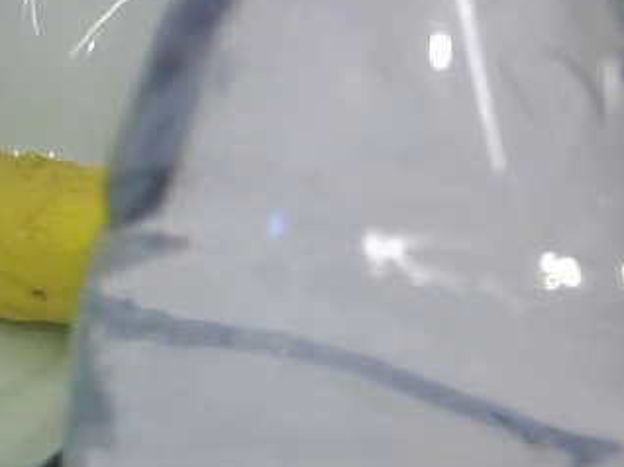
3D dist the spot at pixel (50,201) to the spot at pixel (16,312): 29 millimetres
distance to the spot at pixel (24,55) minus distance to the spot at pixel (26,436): 89 millimetres
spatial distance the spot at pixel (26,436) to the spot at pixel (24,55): 137 millimetres
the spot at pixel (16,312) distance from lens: 234 millimetres
